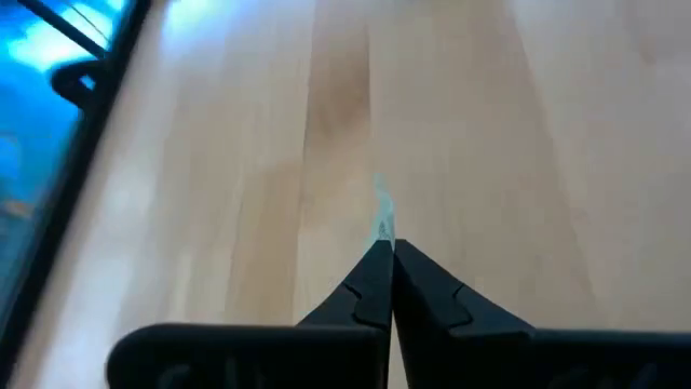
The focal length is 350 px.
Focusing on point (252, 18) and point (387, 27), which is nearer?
point (387, 27)

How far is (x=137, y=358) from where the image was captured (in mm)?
36

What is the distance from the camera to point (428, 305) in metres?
0.07

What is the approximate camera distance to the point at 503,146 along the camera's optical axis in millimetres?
183

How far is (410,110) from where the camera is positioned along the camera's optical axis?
217mm

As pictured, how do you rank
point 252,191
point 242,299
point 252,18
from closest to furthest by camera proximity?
point 242,299 < point 252,191 < point 252,18

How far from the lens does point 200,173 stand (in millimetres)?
270

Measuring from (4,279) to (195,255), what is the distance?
0.19 metres

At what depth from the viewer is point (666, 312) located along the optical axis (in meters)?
0.13

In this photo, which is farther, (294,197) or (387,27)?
(387,27)

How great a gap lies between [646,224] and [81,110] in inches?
19.04

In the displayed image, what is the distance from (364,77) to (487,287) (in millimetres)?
160

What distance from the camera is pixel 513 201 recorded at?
0.558ft

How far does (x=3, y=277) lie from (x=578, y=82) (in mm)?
447

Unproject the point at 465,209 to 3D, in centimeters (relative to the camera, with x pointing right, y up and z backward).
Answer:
(6.0, -0.6, -17.7)

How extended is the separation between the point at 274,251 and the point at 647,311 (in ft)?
0.59

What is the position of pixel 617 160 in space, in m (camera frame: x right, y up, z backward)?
(0.124, 0.017, -0.159)

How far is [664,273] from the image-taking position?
136mm

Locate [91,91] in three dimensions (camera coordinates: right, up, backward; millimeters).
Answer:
(-282, 116, -379)

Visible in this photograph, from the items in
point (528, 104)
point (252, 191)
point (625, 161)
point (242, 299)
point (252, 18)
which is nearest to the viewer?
point (625, 161)

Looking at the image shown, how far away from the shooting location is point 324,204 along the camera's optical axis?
8.38 inches

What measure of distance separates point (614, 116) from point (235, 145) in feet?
0.78

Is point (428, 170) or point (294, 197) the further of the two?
point (294, 197)
